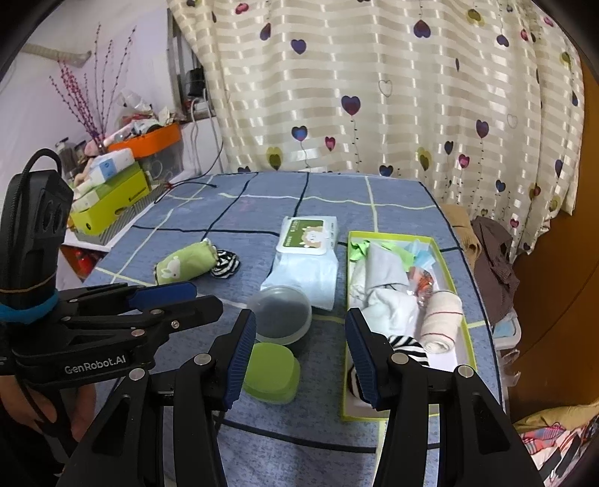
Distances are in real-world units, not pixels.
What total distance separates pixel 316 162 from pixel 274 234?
1.142ft

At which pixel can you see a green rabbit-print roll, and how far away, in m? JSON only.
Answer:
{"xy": [185, 262], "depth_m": 0.335}

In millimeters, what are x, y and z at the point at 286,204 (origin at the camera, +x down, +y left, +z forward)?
(-113, 26, 512)

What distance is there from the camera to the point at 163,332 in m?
0.106

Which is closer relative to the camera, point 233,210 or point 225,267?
point 225,267

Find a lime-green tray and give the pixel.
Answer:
(467, 326)

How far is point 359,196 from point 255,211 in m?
0.249

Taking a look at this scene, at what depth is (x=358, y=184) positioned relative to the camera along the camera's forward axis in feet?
1.897

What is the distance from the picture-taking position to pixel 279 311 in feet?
0.787

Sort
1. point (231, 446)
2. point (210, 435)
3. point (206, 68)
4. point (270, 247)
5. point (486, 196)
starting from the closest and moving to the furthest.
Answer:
point (210, 435) → point (231, 446) → point (270, 247) → point (206, 68) → point (486, 196)

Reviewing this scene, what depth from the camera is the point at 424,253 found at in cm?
33.1

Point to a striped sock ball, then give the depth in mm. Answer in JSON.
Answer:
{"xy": [225, 264], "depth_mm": 338}

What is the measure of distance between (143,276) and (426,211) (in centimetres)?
60.2

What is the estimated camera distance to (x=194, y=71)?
0.593 m

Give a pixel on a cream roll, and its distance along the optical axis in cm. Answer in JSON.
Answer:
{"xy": [440, 322], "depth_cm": 21.6}

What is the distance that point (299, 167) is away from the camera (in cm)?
66.0

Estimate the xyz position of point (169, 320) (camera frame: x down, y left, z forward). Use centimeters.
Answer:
(3.7, 7.3, 11.2)

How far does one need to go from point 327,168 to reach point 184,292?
61.0cm

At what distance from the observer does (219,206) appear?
526mm

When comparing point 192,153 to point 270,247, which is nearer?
point 270,247

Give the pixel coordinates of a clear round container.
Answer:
[281,313]

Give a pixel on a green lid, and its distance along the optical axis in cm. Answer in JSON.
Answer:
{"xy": [271, 373], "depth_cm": 18.2}

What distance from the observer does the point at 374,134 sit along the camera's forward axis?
1.953 ft
